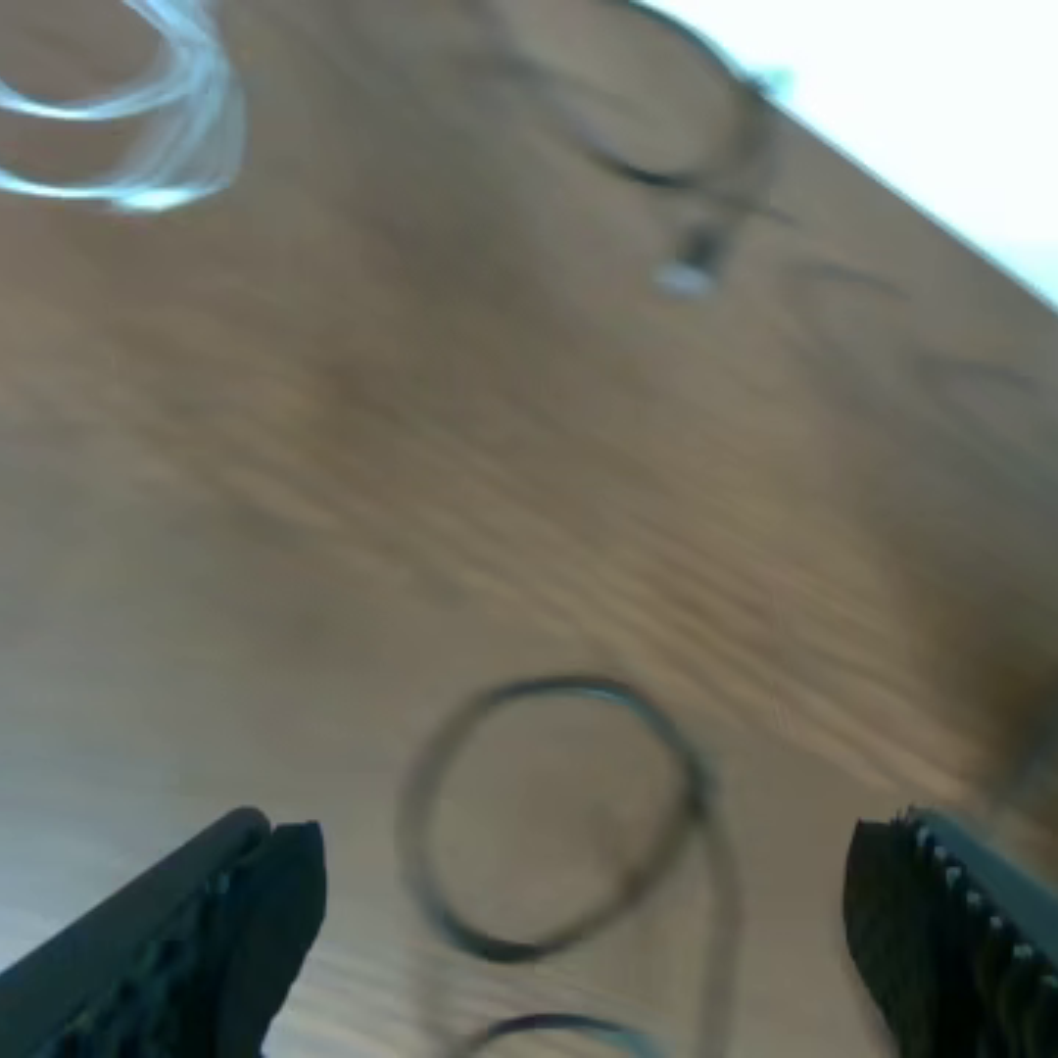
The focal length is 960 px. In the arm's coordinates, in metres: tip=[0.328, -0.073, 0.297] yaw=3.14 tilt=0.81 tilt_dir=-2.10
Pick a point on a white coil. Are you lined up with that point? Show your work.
White coil: pixel (180, 163)
Spot straight below the gripper: (208, 770)
Offset right in the picture ≈ -0.033 m
Offset up in the picture ≈ 0.246 m
Picture right, in the arm's axes = (cos(yaw), sin(yaw)) = (cos(3.14), sin(3.14)) = (-1.000, 0.002)
Picture up, in the arm's axes = (-sin(yaw), cos(yaw)) = (-0.002, -1.000)
Move = offset right * picture right + offset up * picture up = -0.033 * (-1.000, 0.002) + 0.246 * (-0.002, -1.000) = (0.033, -0.246) m
New position = tip + move = (0.328, -0.073) + (0.033, -0.246) = (0.361, -0.319) m
Distance to move = sqrt(0.033^2 + (-0.246)^2) = 0.248 m
Lined up (within 0.02 m)? 0.248 >= 0.02, so no
